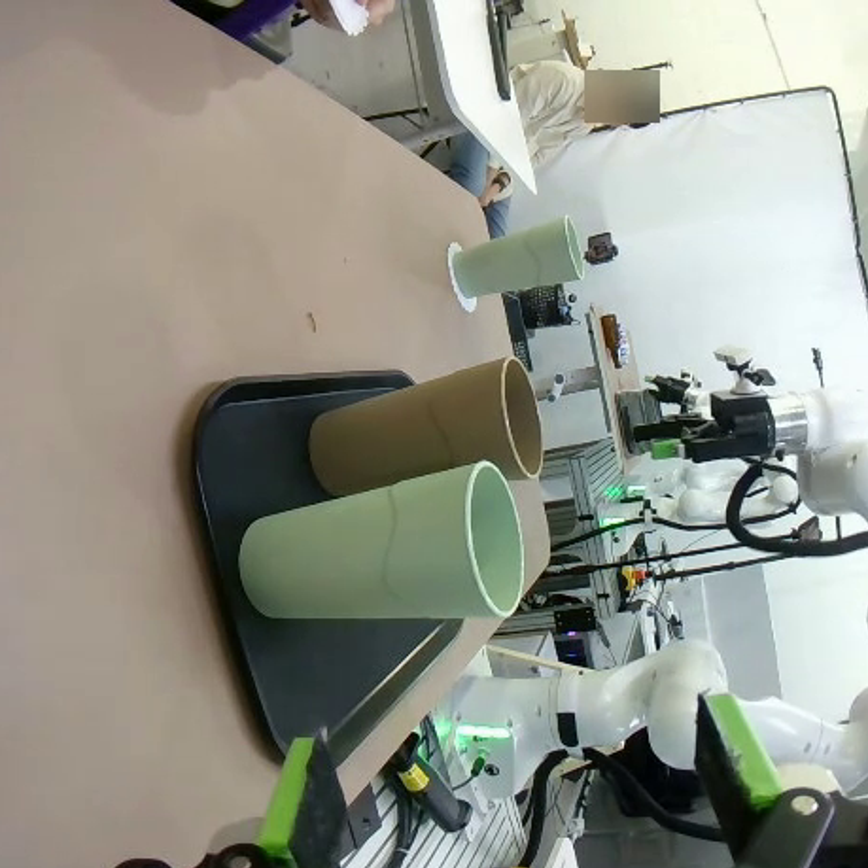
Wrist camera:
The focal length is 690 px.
will need to grip the tray cups at 390,549, how wide is it
I need it in inches. Digits only.
2.9

The tray cups at 390,549 — depth (inches)? Digits only.
13.7

How long does the tray cups at 390,549 measure from end to end (inches)? Digits only.
6.7

